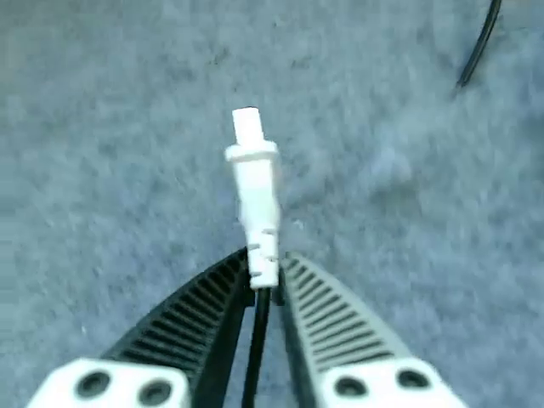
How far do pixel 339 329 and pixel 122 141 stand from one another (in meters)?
0.139

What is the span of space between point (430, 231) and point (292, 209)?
5.0 cm

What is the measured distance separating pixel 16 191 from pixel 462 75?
0.212m

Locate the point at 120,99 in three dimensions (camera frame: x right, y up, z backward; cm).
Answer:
(-7.4, 5.1, -18.8)

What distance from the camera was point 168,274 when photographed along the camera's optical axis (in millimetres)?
161

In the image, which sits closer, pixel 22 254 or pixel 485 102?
pixel 485 102

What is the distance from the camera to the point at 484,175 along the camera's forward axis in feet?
0.430

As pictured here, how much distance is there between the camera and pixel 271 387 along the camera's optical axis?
0.460ft

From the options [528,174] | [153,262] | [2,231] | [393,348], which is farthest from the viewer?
[2,231]

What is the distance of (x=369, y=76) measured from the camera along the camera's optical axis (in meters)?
0.150

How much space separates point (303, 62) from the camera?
0.161 metres

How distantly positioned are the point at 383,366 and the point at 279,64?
0.421ft

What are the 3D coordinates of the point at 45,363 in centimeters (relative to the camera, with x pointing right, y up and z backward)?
(-10.2, -7.1, -17.3)

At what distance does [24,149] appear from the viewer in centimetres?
20.2

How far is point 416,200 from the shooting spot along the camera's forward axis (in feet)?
0.447

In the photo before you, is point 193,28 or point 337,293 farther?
point 193,28

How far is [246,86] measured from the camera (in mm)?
167

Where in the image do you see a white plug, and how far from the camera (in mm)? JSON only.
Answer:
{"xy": [253, 183], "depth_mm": 110}
